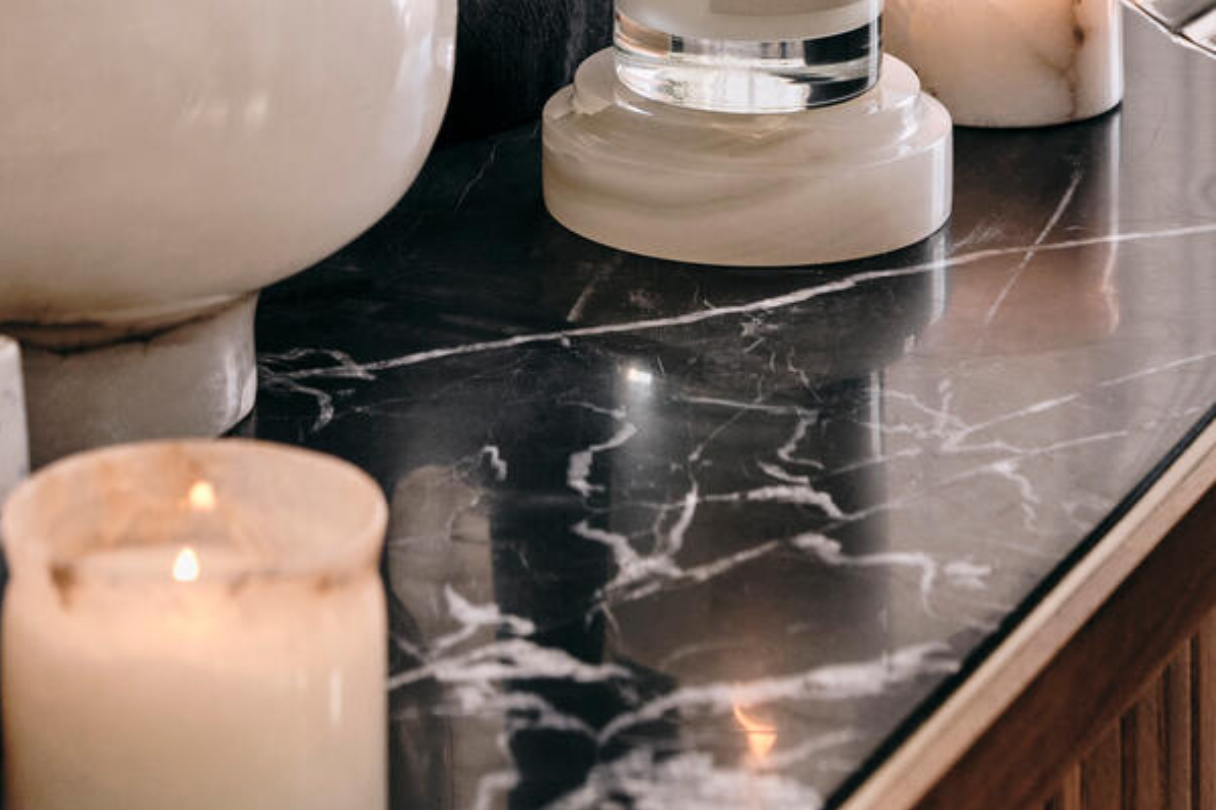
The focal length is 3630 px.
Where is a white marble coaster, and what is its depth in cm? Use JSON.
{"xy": [748, 173], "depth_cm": 108.2}
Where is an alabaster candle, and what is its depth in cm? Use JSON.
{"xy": [193, 677], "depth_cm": 76.3}
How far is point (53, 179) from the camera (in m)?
0.873
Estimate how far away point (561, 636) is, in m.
0.878
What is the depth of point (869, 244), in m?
1.093
